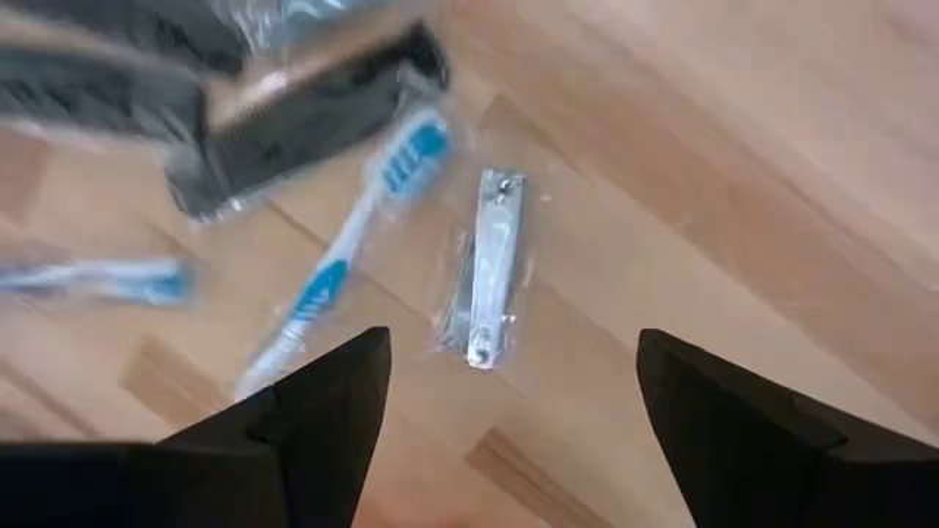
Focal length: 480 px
Prompt: How far sideways must you move the gripper to be aligned with the combs near (295, 109)?
Response: left: 8 cm

Prompt: how far is the combs near (295, 109) in front of gripper along the direction its pointing
Response: 9 cm

Prompt: Tell me whether the combs near (295, 109) is above or below the gripper axis in the wrist view, and how far.
Response: up: 5 cm

